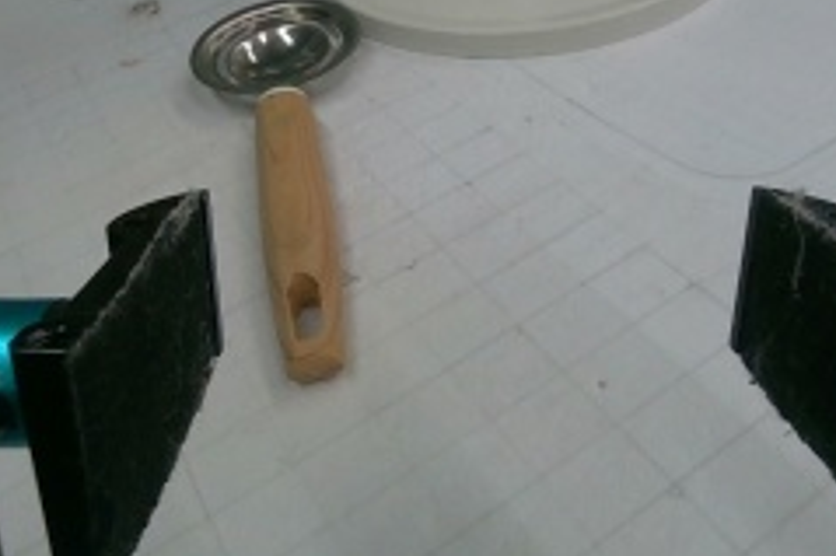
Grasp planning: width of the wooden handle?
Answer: 22mm.
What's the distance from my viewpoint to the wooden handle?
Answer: 232mm.
